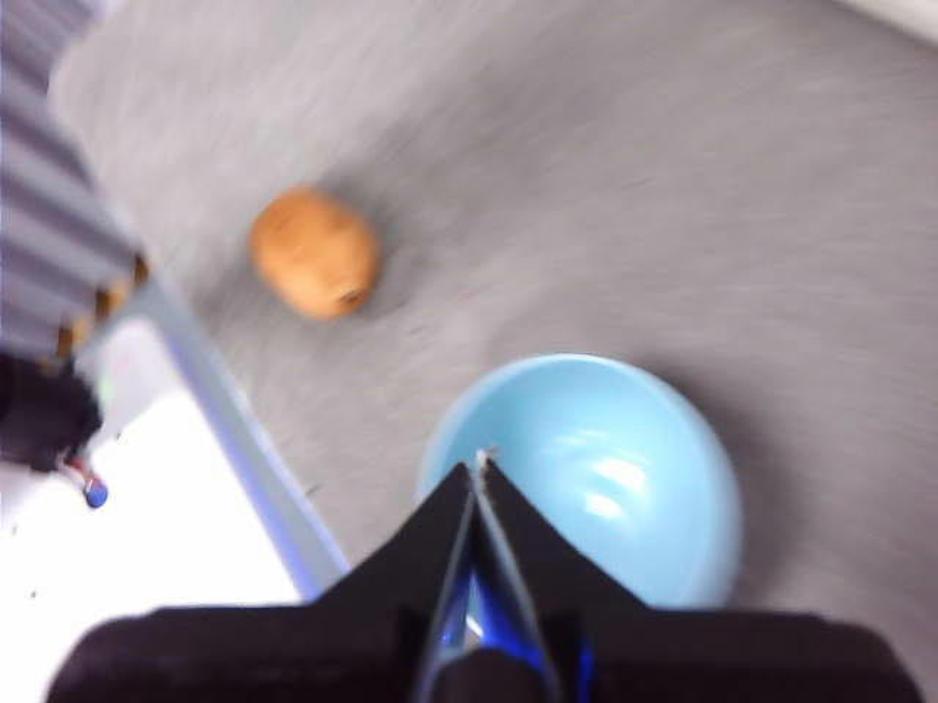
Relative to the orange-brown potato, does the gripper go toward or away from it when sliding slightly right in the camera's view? Away from
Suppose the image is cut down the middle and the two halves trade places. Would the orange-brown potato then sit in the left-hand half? No
